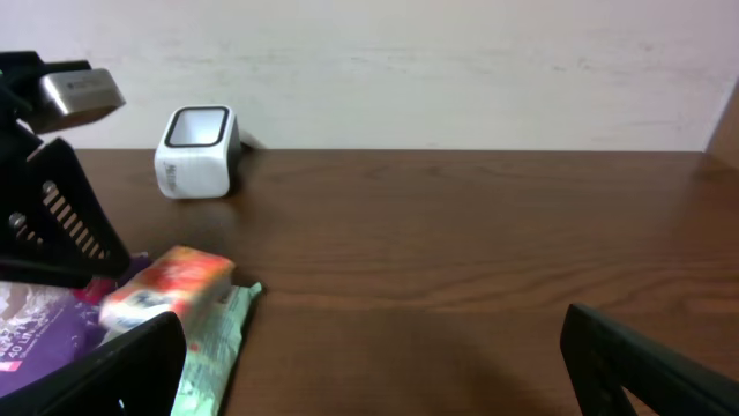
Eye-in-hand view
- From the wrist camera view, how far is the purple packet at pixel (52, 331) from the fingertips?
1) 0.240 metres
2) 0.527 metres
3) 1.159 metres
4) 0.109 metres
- 1)
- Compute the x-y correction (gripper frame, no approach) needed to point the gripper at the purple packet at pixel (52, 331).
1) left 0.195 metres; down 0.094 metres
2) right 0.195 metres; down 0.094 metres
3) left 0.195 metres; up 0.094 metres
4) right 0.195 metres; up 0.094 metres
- 1)
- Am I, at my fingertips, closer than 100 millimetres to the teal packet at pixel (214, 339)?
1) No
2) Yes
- 1)
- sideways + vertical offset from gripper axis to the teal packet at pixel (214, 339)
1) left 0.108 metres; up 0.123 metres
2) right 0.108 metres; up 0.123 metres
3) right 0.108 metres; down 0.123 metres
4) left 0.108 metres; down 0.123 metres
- 4)
